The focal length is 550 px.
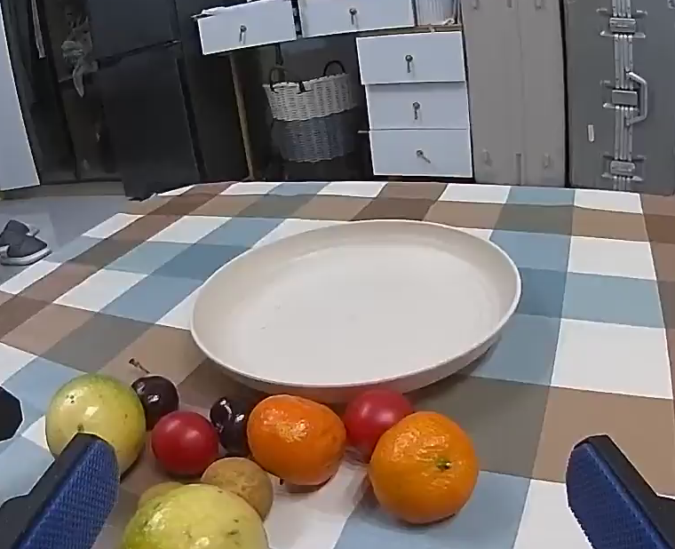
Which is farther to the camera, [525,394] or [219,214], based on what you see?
[219,214]

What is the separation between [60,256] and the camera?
56.7cm

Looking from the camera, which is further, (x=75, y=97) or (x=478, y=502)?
(x=75, y=97)

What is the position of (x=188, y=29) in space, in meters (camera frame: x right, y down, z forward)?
(-0.617, -1.017, 2.044)

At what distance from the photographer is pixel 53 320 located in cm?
42.7

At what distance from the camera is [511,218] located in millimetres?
489

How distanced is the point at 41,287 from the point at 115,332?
0.170 metres

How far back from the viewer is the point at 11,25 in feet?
8.482

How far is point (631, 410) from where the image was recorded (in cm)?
24.5

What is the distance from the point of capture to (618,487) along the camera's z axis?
0.084 metres

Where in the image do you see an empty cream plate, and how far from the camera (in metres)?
(353, 298), 0.383 metres

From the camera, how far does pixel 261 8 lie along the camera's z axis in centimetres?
181.8

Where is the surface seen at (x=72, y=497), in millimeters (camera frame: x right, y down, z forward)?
(-50, 41, 87)

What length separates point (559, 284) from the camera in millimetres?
369

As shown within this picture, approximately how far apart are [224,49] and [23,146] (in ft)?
5.997

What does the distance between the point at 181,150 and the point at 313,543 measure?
2.283 metres

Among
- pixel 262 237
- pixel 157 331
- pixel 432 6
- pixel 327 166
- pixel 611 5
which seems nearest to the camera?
pixel 157 331

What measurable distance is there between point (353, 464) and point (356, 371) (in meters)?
0.072
